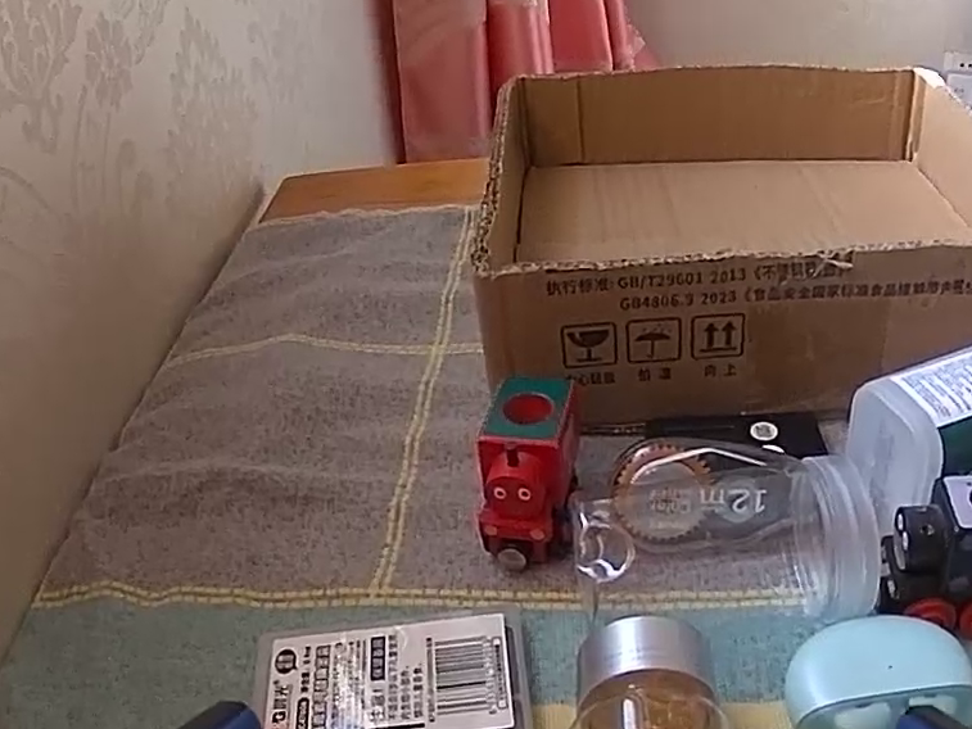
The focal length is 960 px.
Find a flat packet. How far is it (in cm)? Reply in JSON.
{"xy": [394, 684], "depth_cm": 29.2}
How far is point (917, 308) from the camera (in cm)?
35.3
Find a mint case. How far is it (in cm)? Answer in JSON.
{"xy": [880, 691], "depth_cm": 26.4}
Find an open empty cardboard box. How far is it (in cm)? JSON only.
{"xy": [783, 293], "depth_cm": 34.8}
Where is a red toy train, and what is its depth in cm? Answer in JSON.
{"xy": [523, 481], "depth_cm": 31.1}
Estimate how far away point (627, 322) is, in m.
0.354
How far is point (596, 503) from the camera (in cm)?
33.6
